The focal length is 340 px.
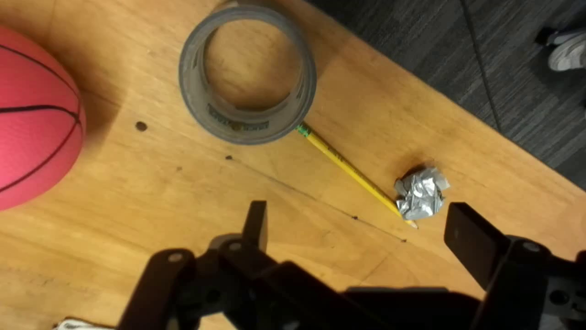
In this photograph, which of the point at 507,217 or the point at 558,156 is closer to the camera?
the point at 507,217

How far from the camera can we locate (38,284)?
379 mm

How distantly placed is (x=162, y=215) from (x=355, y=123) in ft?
0.687

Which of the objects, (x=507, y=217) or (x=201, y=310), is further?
(x=507, y=217)

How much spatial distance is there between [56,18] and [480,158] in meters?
0.367

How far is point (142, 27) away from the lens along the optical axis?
0.801 feet

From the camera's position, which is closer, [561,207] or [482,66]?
[561,207]

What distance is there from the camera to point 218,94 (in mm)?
273

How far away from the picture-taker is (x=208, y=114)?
0.782ft

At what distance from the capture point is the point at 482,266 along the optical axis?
0.132 m

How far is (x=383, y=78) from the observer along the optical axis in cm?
27.3

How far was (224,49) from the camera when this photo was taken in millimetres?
255

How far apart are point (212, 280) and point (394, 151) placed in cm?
23.8

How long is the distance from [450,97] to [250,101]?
1.168 m

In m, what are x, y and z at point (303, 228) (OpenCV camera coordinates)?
(0.009, 0.066, 0.356)

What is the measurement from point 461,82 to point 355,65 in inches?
44.22

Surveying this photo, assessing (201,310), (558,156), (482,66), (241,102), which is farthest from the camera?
(558,156)

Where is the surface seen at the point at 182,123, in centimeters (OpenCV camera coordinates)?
(-9.5, -3.6, 28.6)

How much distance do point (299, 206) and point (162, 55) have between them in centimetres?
18.4

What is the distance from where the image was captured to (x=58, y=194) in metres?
0.316

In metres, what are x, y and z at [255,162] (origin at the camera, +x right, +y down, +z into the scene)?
(-0.036, -0.004, 0.310)

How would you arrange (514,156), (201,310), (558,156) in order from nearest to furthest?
1. (201,310)
2. (514,156)
3. (558,156)

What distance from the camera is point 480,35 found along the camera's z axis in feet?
3.685
